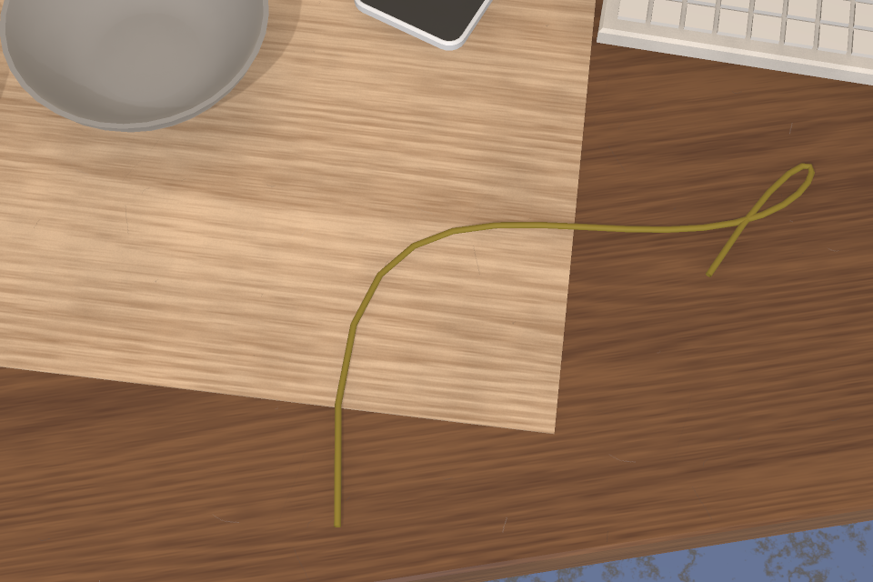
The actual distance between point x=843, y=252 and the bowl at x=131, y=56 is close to 41.1 cm.
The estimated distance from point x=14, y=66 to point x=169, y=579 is 28.5 cm.
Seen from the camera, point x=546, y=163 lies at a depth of 77.7 cm.
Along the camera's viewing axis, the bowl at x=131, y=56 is 80.0 cm out.
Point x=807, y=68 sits 79.6 cm from the camera.
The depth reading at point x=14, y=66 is 74.9 cm.
